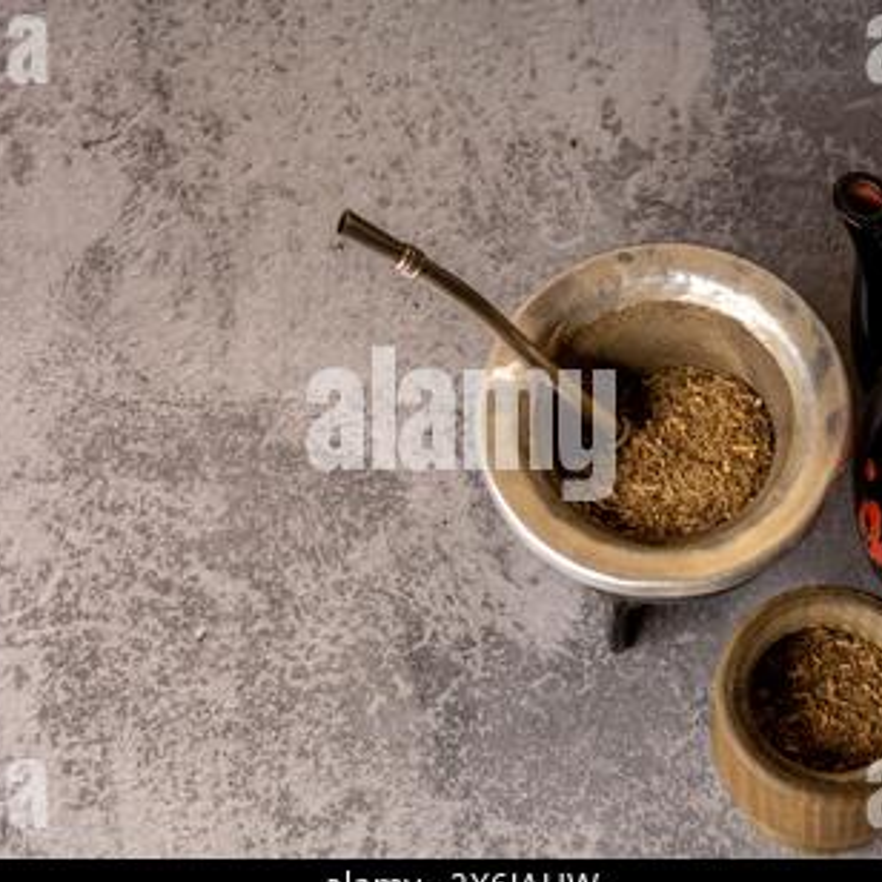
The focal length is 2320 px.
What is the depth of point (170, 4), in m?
0.753
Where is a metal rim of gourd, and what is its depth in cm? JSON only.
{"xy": [714, 339], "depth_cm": 61.6}
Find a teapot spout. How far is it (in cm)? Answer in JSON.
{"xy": [877, 273], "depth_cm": 60.9}
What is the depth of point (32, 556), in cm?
71.3
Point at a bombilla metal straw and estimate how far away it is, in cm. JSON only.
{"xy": [473, 304], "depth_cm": 57.7}
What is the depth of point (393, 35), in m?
0.743
